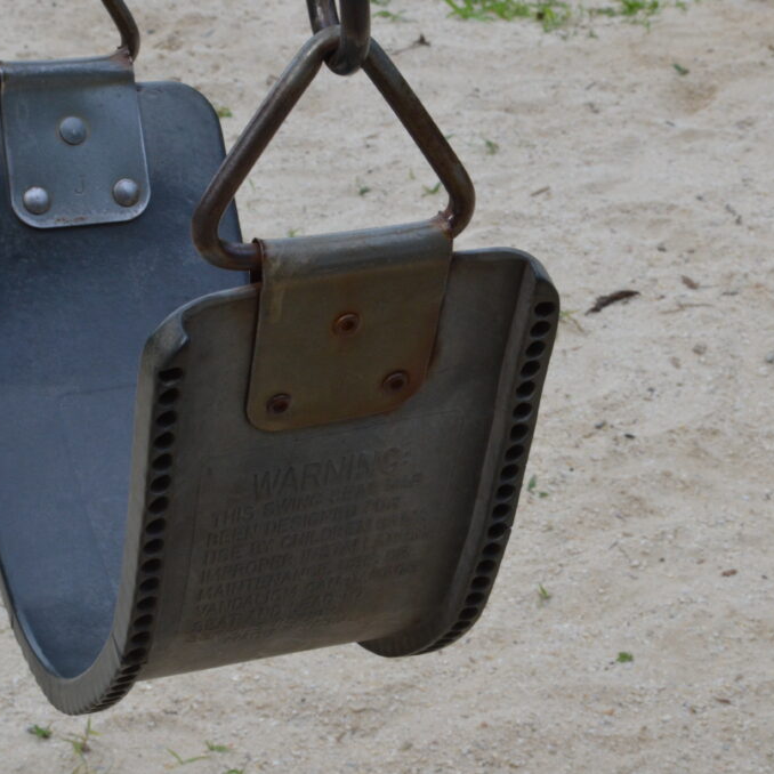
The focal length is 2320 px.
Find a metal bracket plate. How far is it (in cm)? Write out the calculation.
Position in the image: (345, 323)
Edge pixels: (256, 426), (436, 225)
Size in pixels = √((436 − 256)² + (426 − 225)²) = 270 px
Real size ≈ 9.5 cm
Distance from the camera = focal length × real size ÷ size in pixels = 2320 × 9.5 ÷ 270 = 81.6 cm
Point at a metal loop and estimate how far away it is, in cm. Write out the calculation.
Position in the image: (283, 109)
Edge pixels: (198, 202), (426, 113)
Size in pixels = √((426 − 198)² + (202 − 113)²) = 245 px
Real size ≈ 8.3 cm
Distance from the camera = focal length × real size ÷ size in pixels = 2320 × 8.3 ÷ 245 = 78.6 cm
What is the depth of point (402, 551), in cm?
91.6
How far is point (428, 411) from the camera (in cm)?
86.8
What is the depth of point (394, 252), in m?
0.803
